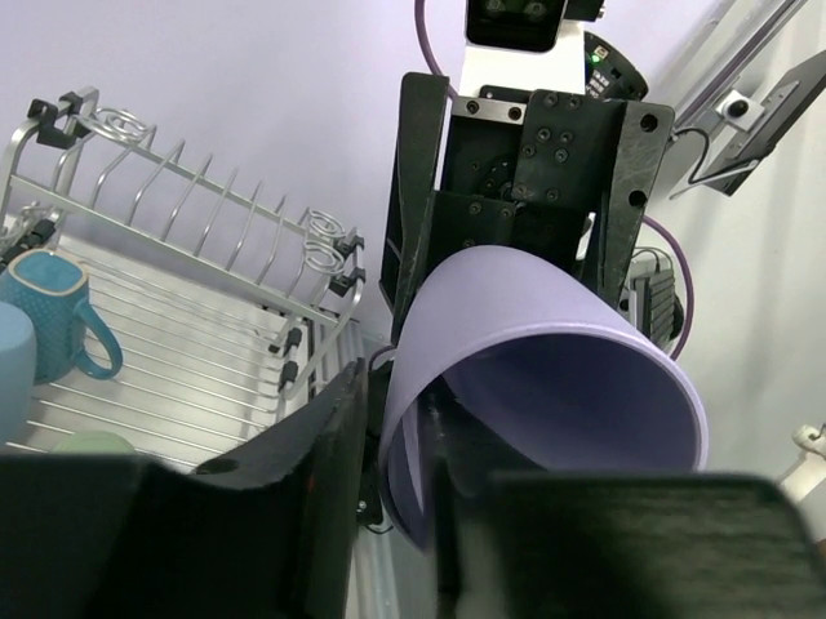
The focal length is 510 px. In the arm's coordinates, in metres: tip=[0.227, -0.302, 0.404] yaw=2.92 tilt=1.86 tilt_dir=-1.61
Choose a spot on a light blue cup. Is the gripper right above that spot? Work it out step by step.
Light blue cup: pixel (41, 283)
Where the gripper would land: (391, 372)
Offset right in the image ≈ -0.203 m
Offset up in the image ≈ 0.232 m
Image right, in the arm's axes = (cos(yaw), sin(yaw)) = (cos(2.92), sin(2.92)) = (-0.976, 0.220)
Image up, in the arm's axes = (-sin(yaw), cos(yaw)) = (-0.220, -0.976)
Move = offset right · image right + offset up · image up = -0.203 · (-0.976, 0.220) + 0.232 · (-0.220, -0.976) = (0.147, -0.271) m
New position = tip + move = (0.227, -0.302) + (0.147, -0.271) = (0.374, -0.573) m
Length of the move = √(0.147² + (-0.271)²) = 0.308 m
Lined up (within 0.02 m)? 0.308 ≥ 0.02, so no
